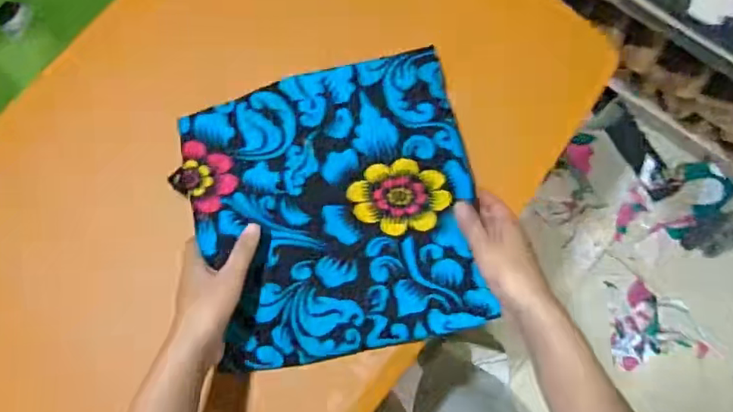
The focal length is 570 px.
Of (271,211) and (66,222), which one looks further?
(66,222)

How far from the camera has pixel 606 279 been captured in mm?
1208

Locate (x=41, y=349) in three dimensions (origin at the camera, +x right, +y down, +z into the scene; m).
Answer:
(-0.381, 0.168, 0.670)

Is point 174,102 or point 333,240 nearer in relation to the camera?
point 333,240

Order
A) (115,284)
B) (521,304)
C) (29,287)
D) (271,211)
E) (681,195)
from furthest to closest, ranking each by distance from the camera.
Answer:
1. (681,195)
2. (115,284)
3. (29,287)
4. (271,211)
5. (521,304)

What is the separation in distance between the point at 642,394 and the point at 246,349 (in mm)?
971

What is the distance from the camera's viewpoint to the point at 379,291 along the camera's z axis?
0.516m

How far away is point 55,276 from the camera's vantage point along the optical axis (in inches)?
27.21

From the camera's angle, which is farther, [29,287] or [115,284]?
[115,284]

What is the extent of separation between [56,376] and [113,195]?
0.233m

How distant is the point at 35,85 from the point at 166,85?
6.49 inches

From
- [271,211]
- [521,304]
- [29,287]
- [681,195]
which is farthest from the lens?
[681,195]

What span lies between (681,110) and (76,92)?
0.972 m

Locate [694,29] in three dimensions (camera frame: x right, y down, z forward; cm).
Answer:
(41.7, -22.4, 72.5)

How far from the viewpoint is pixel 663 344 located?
1203 millimetres

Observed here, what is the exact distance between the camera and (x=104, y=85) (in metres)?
0.728

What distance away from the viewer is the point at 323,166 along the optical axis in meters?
0.538

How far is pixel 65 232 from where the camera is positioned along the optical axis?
27.68 inches

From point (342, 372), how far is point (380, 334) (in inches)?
2.26

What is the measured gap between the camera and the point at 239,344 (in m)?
0.503

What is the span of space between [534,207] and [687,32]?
607 millimetres

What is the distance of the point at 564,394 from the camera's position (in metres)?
0.409

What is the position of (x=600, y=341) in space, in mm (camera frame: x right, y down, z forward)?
(487, 282, 1187)
